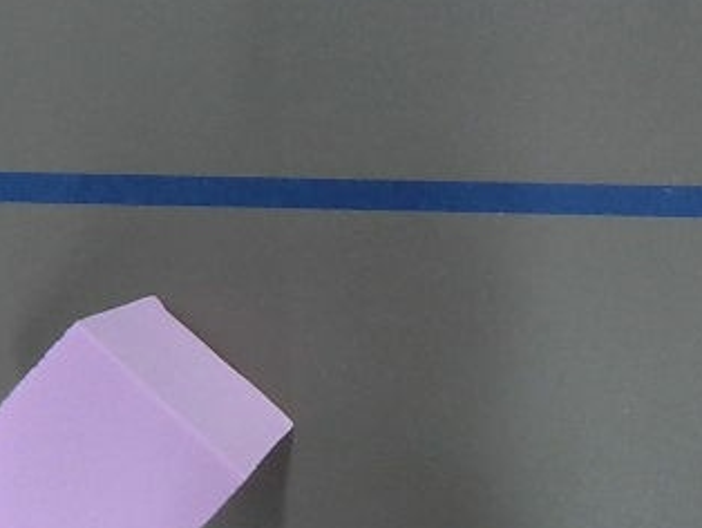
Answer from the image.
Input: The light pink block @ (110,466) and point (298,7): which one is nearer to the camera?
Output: the light pink block @ (110,466)
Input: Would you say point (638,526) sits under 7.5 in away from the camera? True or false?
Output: false
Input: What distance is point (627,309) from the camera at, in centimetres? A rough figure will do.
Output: around 33 cm
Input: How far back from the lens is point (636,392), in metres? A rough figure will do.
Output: around 0.34 m
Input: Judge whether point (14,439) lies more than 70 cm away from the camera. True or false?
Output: false
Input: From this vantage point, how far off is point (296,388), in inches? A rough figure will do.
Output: around 14 in
